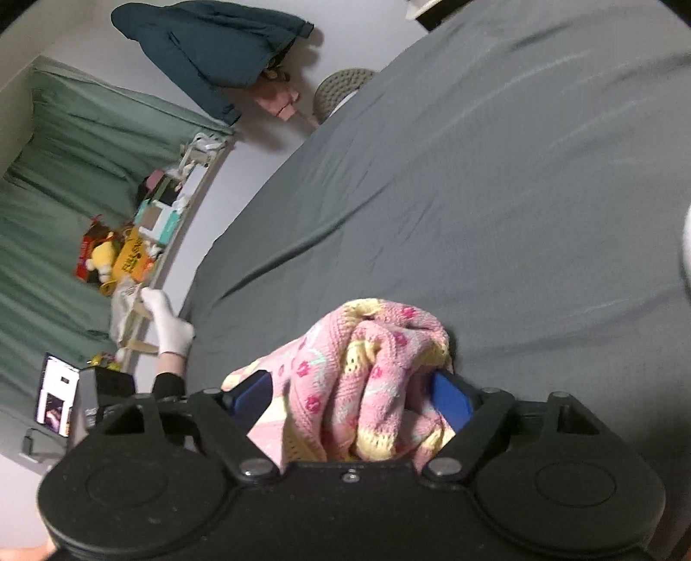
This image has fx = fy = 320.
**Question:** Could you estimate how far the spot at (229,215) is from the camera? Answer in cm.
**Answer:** The distance from the camera to the spot at (229,215) is 131.4 centimetres.

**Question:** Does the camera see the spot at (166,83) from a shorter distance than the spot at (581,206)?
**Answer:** no

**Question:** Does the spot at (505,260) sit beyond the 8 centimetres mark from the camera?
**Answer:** yes

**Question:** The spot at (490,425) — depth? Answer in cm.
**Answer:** The depth of the spot at (490,425) is 7.3 centimetres.

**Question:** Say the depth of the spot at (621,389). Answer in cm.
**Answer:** The image puts the spot at (621,389) at a depth of 8.0 centimetres.

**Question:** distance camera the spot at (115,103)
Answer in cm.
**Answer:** The distance between the lens and the spot at (115,103) is 102.3 centimetres.

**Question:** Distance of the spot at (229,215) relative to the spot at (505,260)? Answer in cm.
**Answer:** The straight-line distance between the spot at (505,260) and the spot at (229,215) is 136.2 centimetres.

